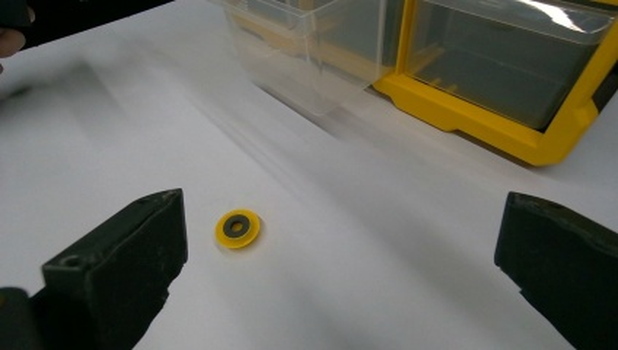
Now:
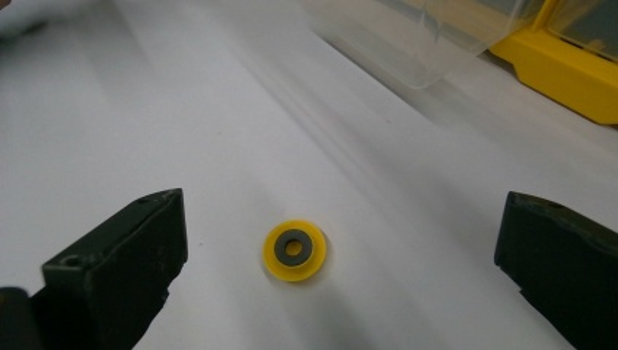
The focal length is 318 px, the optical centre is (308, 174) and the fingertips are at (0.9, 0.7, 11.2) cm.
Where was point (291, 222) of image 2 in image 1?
[236, 210]
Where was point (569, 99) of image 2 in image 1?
[426, 117]
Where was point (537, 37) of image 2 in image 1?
[400, 78]
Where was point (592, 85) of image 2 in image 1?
[435, 106]
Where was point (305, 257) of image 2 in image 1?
[244, 231]
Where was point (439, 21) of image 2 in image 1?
[321, 61]
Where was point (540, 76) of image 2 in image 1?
[406, 103]
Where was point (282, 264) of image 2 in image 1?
[228, 237]
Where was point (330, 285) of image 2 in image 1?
[265, 250]
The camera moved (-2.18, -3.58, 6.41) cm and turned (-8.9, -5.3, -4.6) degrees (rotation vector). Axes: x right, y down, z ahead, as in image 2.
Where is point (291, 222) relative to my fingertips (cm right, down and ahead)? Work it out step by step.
Same point in image 1: (236, 210)
Lens distortion: small
With the camera's turn undone = (236, 210) rotated by (8.9, 5.3, 4.6) degrees = (266, 156)
Shift in y = 156 − 222 = -66 px
Pixels from centre = 156 − 174 = -18 px
Depth = (focal length × move down − pixels from centre × move ahead) ÷ shift = (318 × (-3.58) − (-18) × 6.41) ÷ (-66) = (-1138.44 − (-115.38)) ÷ (-66) = -1023.06 ÷ (-66) = 15.5 cm
Right of the camera = (x − centre x) × depth ÷ focal length = (291 − 308) × 15.5 ÷ 318 = -0.8 cm
Down from the camera = (y − centre y) × depth ÷ focal length = (222 − 174) × 15.5 ÷ 318 = 2.3 cm
From the fingertips = (right, down, depth) − fingertips = (-0.8, 2.3, 15.5) − (0.9, 0.7, 11.2) = (-1.7, 1.6, 4.3) cm
Would the fingertips close on that exact spot? no
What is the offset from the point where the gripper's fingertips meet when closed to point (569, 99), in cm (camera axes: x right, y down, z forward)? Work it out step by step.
Same point in image 1: (426, 117)
Lens distortion: small
With the camera's turn undone = (426, 117) rotated by (8.9, 5.3, 4.6) degrees = (473, 72)
Shift in x = 473 − 569 = -96 px
Pixels from centre = 473 − 308 = 165 px
Depth = (focal length × move right − pixels from centre × move ahead) ÷ shift = (318 × (-2.18) − 165 × 6.41) ÷ (-96) = (-693.24 − 1057.65) ÷ (-96) = -1750.89 ÷ (-96) = 18.2 cm
Right of the camera ≈ 15.1 cm
Down from the camera ≈ -4.3 cm
From the fingertips = (right, down, depth) − fingertips = (15.1, -4.3, 18.2) − (0.9, 0.7, 11.2) = (14.2, -5.0, 7.0) cm
Would the fingertips close on that exact spot? no
